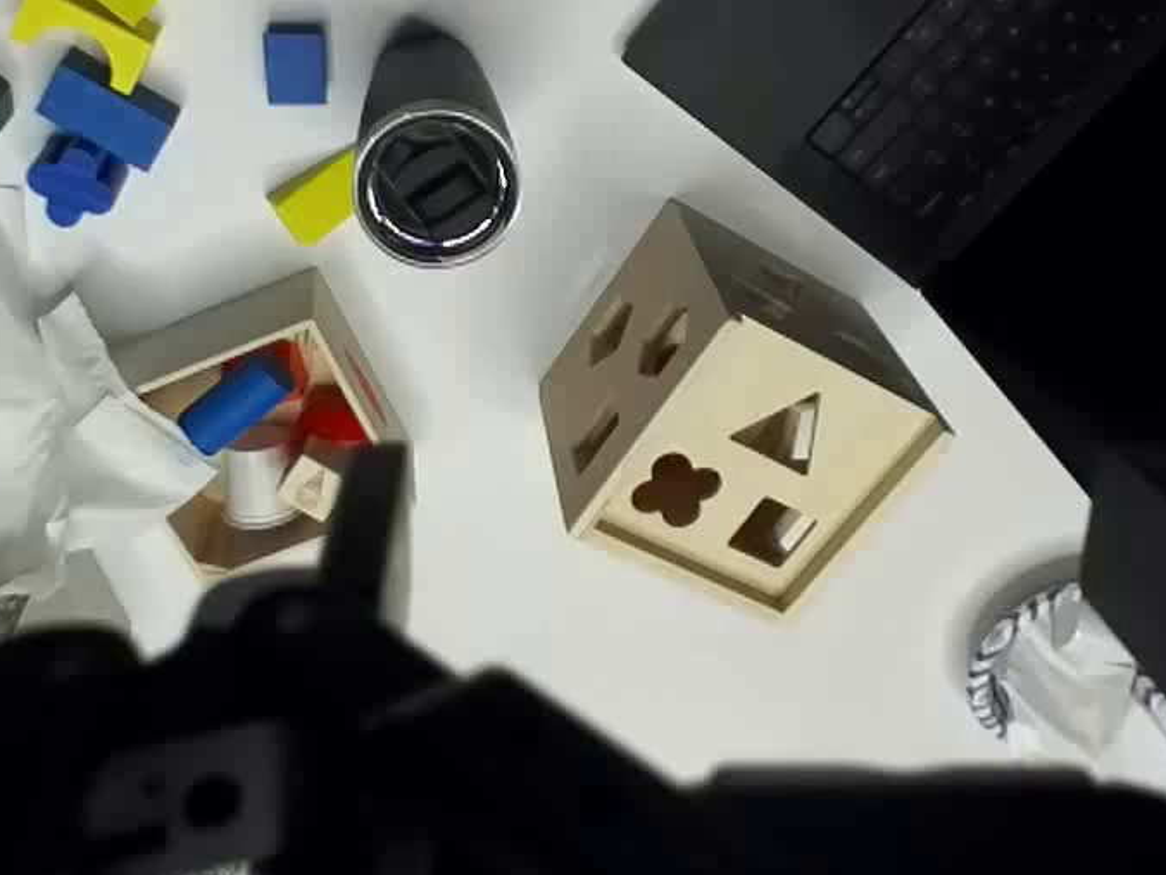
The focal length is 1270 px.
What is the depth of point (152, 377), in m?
0.656
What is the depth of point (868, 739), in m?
0.935
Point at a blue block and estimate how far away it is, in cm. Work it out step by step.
Location: (125, 125)
Opposite edges: (53, 78), (164, 143)
Span in the image = √((164 − 53)² + (143 − 78)²) = 129 px
Physical span ≈ 6.0 cm
Distance from the camera = focal length × physical span ÷ span in the image = 1270 × 6.0 ÷ 129 = 59.1 cm
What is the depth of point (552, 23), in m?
0.647
